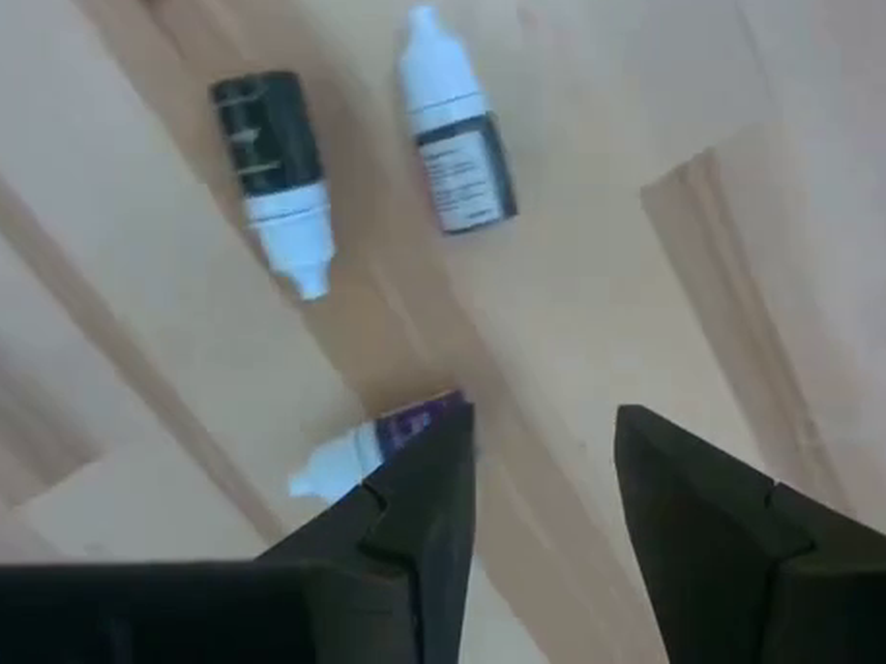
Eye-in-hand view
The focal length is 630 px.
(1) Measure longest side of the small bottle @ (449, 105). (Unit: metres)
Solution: 0.048
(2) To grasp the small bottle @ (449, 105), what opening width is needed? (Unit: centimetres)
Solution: 1.7
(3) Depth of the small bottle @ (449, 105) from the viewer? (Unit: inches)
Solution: 5.2
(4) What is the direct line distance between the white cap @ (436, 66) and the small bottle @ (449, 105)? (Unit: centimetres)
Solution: 0.9
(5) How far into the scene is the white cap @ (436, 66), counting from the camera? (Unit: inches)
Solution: 5.2
